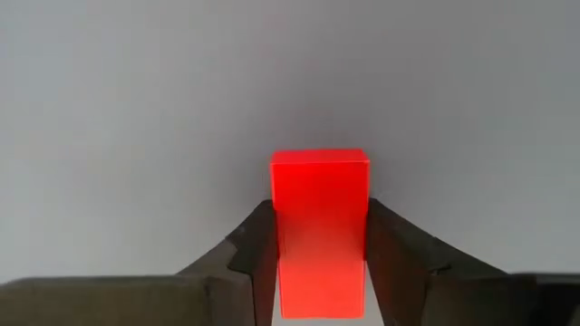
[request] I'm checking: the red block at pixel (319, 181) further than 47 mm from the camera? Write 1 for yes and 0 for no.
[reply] 1
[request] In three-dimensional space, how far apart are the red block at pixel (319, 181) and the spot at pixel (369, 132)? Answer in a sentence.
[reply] It comes to 27 mm.
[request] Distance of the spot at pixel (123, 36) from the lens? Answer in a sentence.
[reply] I'd say 99 mm.
